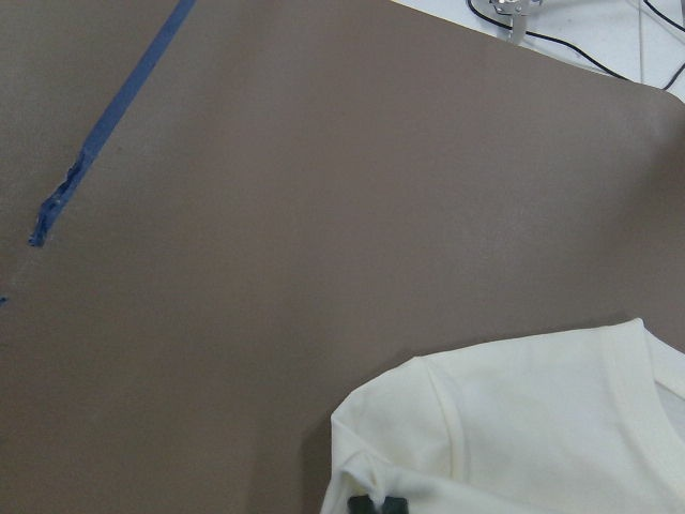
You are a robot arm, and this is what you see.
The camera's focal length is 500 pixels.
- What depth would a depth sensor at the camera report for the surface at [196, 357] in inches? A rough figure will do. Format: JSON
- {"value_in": 9}
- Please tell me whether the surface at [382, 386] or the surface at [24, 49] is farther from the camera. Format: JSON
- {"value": "surface at [24, 49]"}
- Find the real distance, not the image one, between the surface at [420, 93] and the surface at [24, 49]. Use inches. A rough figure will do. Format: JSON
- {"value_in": 9}
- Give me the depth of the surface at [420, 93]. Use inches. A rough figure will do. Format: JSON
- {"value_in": 13}
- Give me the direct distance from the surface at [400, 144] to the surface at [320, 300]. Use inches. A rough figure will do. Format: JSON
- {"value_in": 5}
